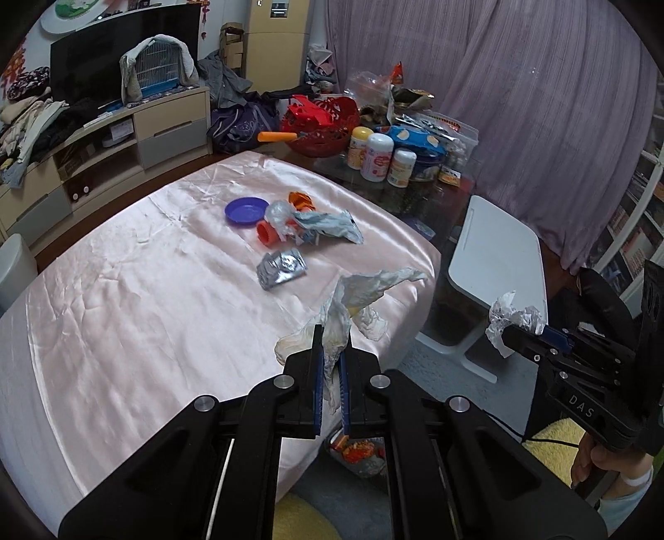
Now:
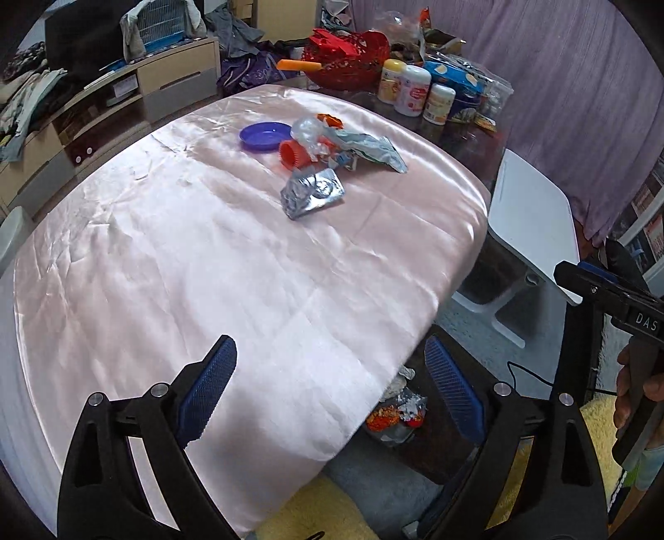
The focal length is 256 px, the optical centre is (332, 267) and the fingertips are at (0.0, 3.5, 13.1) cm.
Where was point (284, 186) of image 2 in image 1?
[259, 263]
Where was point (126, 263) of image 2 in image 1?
[136, 317]
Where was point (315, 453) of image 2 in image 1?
[283, 462]
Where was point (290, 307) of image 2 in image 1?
[263, 357]
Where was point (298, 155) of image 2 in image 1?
[271, 235]
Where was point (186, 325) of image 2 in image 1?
[187, 368]
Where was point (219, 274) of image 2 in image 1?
[211, 332]
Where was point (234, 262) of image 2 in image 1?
[222, 323]
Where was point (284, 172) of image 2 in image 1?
[260, 247]
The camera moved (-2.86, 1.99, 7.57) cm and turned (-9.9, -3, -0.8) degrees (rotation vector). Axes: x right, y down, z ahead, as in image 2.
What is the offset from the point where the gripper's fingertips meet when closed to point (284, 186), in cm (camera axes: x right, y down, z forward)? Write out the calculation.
In image 1: (259, 263)
Lens distortion: too large to triangulate
Depth by eye: about 25.4 cm
Right of the camera: about -5.0 cm
Down from the camera: about -8.4 cm
From the fingertips = (right, down, depth) - fingertips = (-5.0, -8.4, 25.4) - (0.0, 3.5, 13.1) = (-5.0, -11.9, 12.3) cm
Between the fingers? no
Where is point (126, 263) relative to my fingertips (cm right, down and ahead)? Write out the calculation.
In image 1: (136, 317)
Lens distortion: too large to triangulate
Depth by eye: about 20.0 cm
Right of the camera: about -21.2 cm
Down from the camera: about -0.4 cm
From the fingertips = (right, down, depth) - fingertips = (-21.2, -0.4, 20.0) - (0.0, 3.5, 13.1) = (-21.2, -3.9, 6.9) cm
Between the fingers? no
